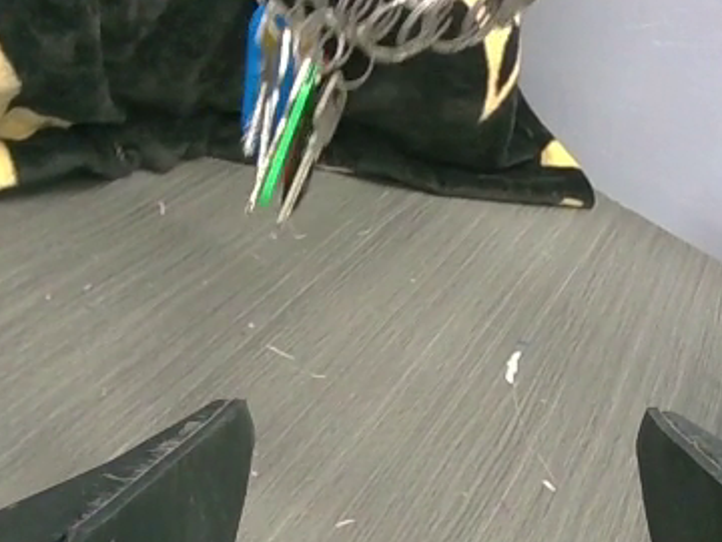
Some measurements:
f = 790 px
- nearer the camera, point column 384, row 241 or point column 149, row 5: Point column 149, row 5
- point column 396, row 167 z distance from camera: 62 centimetres
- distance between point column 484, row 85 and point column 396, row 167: 9 centimetres
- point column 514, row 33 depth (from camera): 62 centimetres
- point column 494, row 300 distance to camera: 55 centimetres
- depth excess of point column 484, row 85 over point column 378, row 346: 12 centimetres
